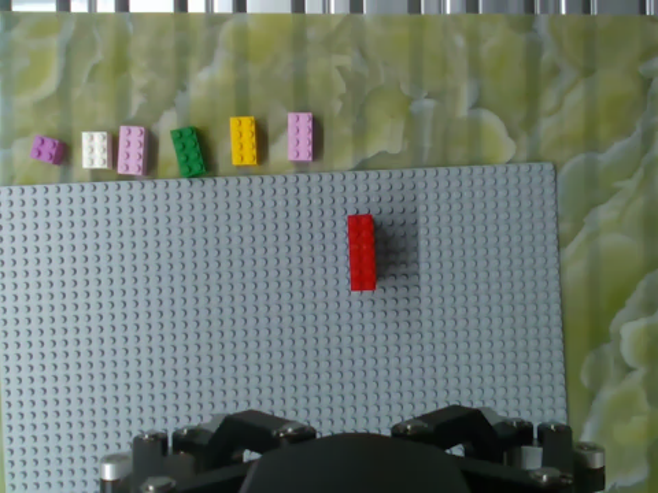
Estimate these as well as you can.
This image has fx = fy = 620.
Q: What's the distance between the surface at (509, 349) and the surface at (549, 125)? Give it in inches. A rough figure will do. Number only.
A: 6
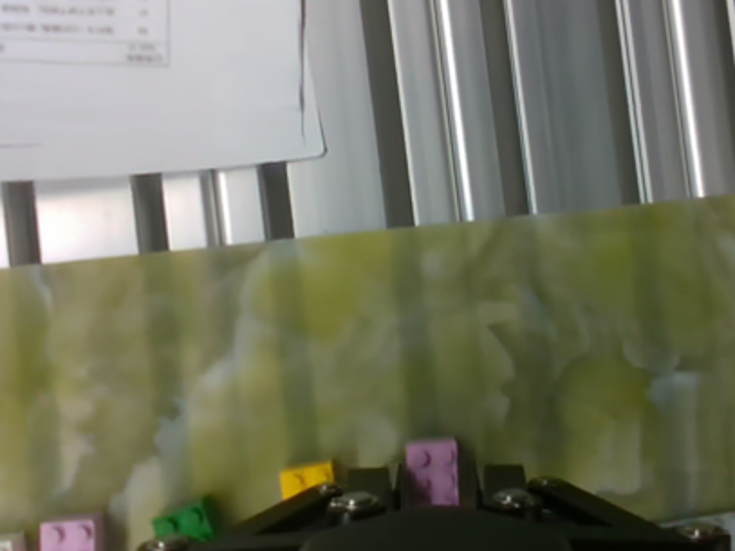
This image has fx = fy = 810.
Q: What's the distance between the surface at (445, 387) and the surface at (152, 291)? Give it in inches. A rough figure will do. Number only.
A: 4
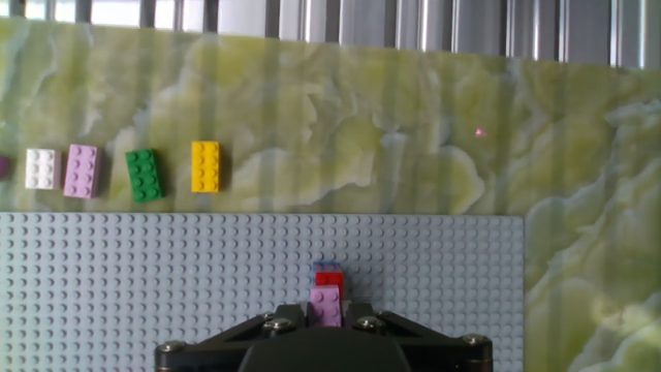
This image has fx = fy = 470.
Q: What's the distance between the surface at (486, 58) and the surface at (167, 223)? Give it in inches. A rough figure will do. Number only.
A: 9
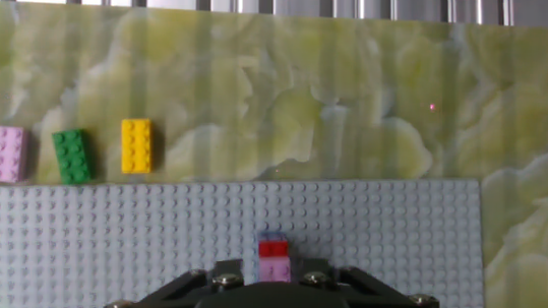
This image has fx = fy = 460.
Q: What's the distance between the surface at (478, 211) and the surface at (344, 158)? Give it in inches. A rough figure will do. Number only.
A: 4
